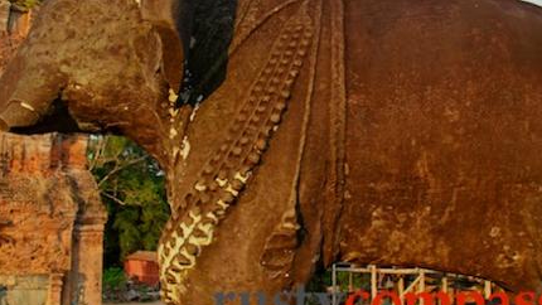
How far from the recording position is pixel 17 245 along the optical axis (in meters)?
12.5

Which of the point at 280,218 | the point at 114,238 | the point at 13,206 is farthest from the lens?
the point at 114,238

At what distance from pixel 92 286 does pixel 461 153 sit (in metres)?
12.9

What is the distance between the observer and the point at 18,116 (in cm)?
190

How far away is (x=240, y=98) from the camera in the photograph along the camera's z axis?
1.75 meters

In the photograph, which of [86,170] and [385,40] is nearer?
[385,40]

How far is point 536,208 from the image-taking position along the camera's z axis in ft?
5.62

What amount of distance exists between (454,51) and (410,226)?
454mm

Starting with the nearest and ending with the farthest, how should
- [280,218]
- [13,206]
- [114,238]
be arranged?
[280,218] → [13,206] → [114,238]

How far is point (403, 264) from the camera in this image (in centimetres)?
182

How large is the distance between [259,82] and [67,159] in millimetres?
12704

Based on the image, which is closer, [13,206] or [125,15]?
[125,15]

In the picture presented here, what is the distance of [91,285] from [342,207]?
1271cm

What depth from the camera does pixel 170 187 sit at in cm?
185

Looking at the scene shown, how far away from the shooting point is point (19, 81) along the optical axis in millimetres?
1907

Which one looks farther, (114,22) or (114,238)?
(114,238)

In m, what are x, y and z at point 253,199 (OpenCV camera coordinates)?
(-0.04, 0.12, 1.69)

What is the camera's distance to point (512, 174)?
170cm

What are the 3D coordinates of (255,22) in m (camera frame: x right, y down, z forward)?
(-0.04, -0.35, 1.83)

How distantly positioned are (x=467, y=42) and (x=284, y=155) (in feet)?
1.79

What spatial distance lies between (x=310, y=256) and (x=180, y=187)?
37 cm

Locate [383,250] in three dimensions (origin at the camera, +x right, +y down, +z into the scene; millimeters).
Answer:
(291, 252, 1785)

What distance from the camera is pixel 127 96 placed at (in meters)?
1.89
